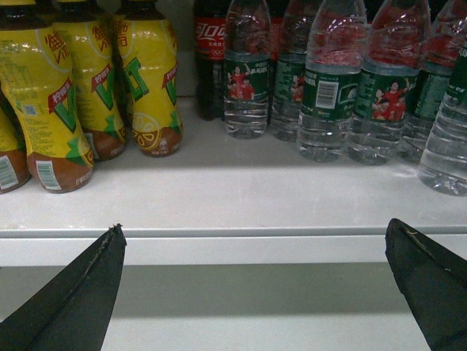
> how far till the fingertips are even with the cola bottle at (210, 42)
About 41.0cm, forward only.
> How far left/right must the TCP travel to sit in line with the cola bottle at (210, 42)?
Just about 2.6cm left.
